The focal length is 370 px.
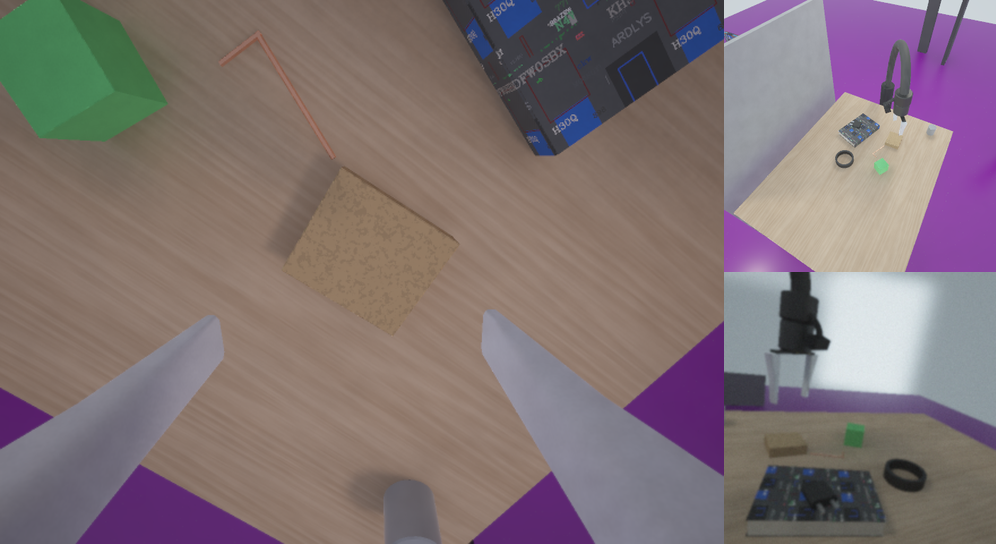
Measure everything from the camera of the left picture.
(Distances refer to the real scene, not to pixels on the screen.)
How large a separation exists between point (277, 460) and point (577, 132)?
315mm

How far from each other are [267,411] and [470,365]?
162 mm

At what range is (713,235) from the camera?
0.788 ft

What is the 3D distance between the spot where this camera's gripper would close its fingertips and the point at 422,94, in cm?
16.0

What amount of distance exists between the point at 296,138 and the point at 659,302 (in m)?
0.27

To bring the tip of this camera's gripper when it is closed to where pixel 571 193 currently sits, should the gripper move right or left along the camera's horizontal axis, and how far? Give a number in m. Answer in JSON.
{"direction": "right", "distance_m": 0.137}

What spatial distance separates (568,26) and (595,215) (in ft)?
0.37

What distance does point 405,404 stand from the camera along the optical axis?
286 millimetres

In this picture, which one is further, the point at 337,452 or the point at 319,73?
the point at 337,452

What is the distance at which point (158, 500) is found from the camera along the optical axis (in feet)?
5.05

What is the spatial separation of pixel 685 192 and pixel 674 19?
103 mm

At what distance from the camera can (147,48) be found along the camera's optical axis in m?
0.22

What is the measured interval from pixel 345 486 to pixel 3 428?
6.077 ft

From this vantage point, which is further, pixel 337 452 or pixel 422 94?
pixel 337 452

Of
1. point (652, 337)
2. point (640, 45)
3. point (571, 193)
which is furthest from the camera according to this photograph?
point (652, 337)

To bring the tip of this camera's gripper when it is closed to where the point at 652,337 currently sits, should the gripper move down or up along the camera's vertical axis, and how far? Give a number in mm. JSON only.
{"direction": "down", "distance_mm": 24}

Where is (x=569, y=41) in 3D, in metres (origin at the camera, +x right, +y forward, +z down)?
(0.104, 0.186, -0.115)

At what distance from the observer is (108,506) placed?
5.115 feet

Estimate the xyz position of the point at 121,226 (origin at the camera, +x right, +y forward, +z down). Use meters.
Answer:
(-0.163, 0.252, -0.031)

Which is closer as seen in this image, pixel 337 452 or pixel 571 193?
pixel 571 193

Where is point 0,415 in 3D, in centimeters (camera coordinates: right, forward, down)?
(-139.8, 143.8, 55.4)

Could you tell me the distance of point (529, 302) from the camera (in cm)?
25.8

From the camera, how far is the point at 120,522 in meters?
1.58

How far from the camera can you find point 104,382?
29.0 cm

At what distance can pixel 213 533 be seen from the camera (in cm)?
158.4

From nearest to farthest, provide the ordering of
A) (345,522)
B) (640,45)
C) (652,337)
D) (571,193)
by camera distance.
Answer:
1. (640,45)
2. (571,193)
3. (652,337)
4. (345,522)

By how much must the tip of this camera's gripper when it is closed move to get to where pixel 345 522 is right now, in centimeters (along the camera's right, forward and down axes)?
(-1.0, 19.0, 19.5)
